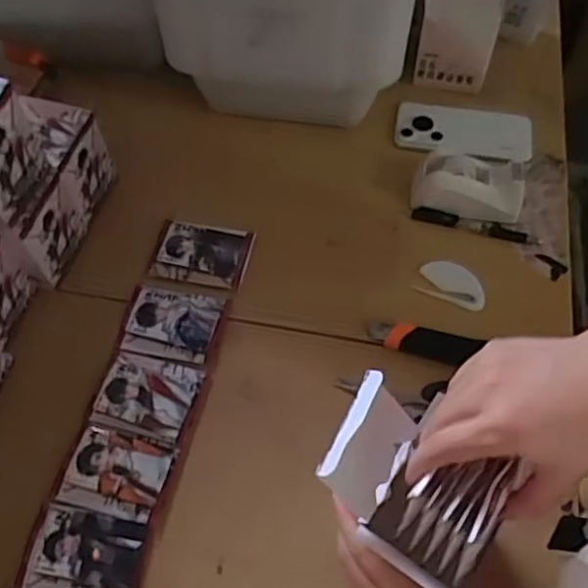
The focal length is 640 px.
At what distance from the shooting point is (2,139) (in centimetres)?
53.0

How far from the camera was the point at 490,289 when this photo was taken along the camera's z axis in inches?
27.06

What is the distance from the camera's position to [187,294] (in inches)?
26.19

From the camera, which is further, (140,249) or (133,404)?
(140,249)

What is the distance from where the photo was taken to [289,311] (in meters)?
0.658

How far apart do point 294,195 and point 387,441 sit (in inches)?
13.60

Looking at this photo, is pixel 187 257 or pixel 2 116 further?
pixel 187 257

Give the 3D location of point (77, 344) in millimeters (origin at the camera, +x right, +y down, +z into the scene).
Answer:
(-223, 51, 648)

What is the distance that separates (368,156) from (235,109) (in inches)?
6.83

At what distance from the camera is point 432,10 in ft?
2.388

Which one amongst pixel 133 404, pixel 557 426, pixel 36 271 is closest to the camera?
pixel 557 426

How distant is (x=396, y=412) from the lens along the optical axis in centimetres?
48.0

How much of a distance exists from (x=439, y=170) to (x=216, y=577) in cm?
45.0

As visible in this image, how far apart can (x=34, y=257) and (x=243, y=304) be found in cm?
21.2

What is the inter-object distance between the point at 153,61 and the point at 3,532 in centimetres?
56.5

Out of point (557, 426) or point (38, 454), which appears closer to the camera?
point (557, 426)

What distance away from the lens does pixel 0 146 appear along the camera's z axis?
1.742 ft

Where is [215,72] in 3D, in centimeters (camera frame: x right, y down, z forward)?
(-8.4, -23.8, 67.4)

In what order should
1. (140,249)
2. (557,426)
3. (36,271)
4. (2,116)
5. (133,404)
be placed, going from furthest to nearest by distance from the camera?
(140,249), (36,271), (133,404), (2,116), (557,426)

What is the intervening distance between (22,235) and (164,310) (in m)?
0.152

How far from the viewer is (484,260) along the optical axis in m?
0.692

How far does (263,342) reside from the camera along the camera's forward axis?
64.1 cm

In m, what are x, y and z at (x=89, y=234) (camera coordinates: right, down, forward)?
(-0.227, -0.067, 0.698)
